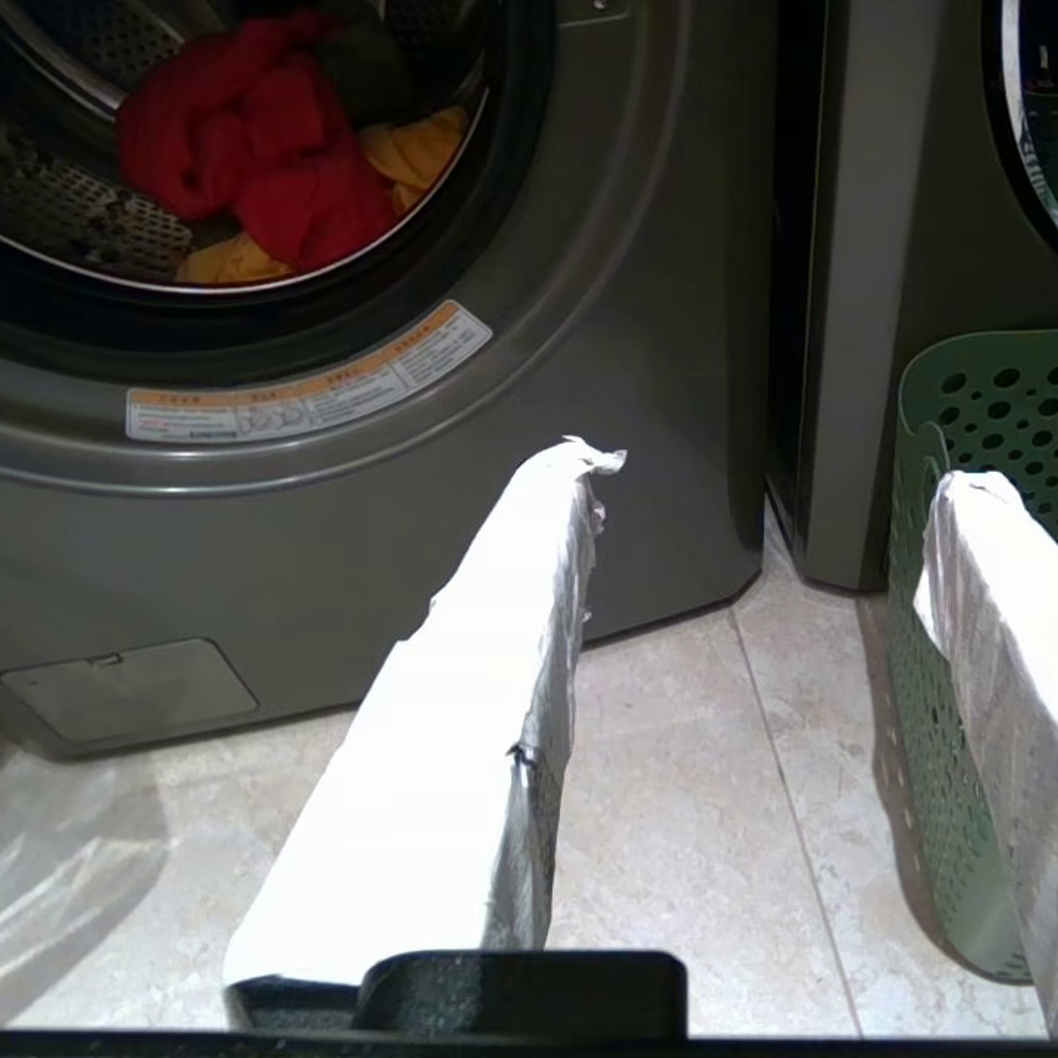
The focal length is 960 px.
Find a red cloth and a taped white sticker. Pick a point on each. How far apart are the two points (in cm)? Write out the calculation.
Red cloth: at (240, 144), depth ≈ 68.1 cm
Taped white sticker: at (181, 416), depth ≈ 60.5 cm
Gap in the image plane ≈ 20.5 cm
Depth gap = 68.1 - 60.5 = 7.6 cm
Straight-line distance = √(gap in the image plane² + depth gap²) = √(20.5² + 7.6²) = 21.9 cm
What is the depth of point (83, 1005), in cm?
70.7
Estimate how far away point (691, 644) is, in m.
0.883
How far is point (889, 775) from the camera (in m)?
0.779
